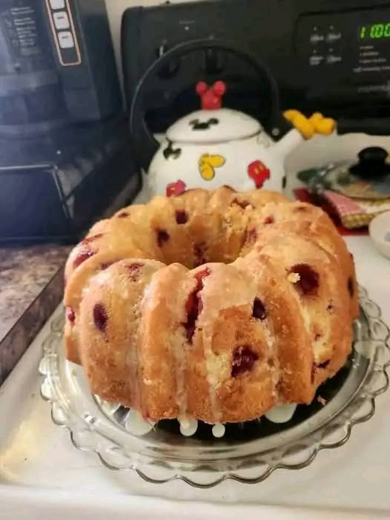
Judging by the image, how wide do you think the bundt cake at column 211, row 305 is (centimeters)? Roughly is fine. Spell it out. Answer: Twenty-six centimetres
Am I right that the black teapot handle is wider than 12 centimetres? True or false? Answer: True
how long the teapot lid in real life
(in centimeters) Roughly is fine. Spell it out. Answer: Ten centimetres
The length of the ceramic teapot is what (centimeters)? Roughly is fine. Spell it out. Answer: Twenty-four centimetres
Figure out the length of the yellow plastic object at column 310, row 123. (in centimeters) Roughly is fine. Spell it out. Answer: Six centimetres
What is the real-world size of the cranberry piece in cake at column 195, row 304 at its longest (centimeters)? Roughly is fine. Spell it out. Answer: Six centimetres
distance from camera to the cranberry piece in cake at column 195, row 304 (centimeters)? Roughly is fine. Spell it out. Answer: Seventy-one centimetres
